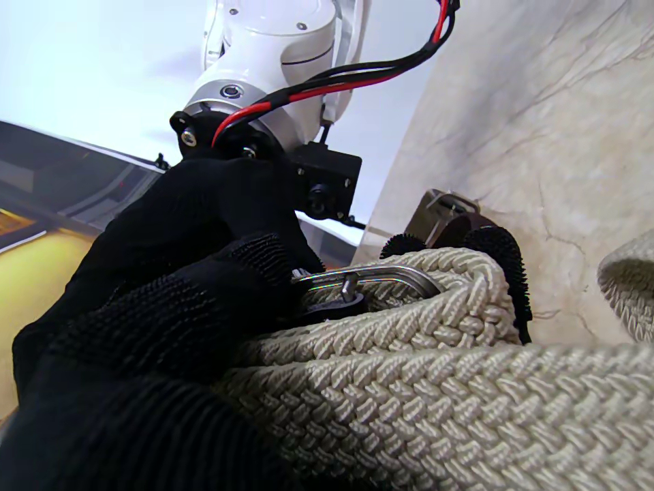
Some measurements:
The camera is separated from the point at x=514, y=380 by 6.1 cm.
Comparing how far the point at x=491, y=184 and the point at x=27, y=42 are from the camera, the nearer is the point at x=491, y=184.
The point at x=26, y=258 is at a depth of 61.6 cm.
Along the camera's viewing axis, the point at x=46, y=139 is 102.2 cm out.
